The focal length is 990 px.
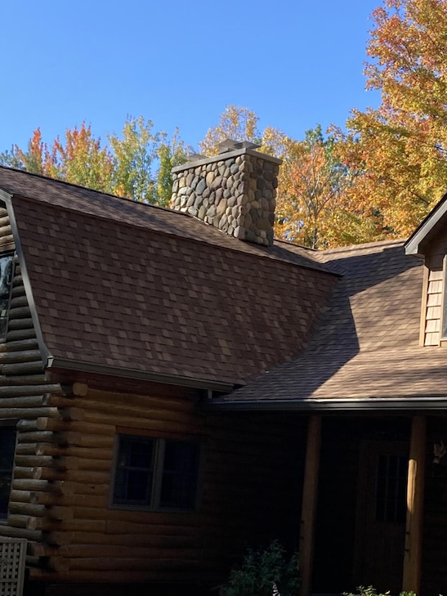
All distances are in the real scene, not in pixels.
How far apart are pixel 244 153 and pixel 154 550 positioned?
8572mm

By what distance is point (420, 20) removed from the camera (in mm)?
24188

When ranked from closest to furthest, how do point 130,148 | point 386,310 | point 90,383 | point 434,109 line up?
point 90,383 → point 386,310 → point 434,109 → point 130,148

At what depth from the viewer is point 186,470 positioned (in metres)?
14.7

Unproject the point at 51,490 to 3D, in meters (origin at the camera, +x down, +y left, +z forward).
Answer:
(2.53, 2.26, 13.11)

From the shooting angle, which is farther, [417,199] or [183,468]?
[417,199]

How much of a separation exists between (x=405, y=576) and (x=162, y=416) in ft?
14.0

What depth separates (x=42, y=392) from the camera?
1363 centimetres

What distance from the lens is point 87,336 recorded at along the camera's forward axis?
1363 cm

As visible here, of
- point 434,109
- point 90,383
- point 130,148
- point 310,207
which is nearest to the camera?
point 90,383

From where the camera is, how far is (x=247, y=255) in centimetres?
1722

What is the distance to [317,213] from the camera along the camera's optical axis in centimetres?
3449

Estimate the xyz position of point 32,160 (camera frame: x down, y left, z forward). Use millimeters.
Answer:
(-6108, 8510, 44522)

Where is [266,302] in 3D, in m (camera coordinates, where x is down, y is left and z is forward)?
(0.08, -0.74, 16.90)

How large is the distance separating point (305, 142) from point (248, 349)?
77.0 feet

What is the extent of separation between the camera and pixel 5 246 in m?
15.1

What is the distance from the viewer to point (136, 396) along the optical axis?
552 inches

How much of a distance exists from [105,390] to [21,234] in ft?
8.51

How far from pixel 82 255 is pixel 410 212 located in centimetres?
1195

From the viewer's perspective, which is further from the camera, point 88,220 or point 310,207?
point 310,207

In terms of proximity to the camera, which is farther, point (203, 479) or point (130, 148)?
point (130, 148)

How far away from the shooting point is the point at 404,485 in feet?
47.9

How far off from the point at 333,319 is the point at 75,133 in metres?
29.4
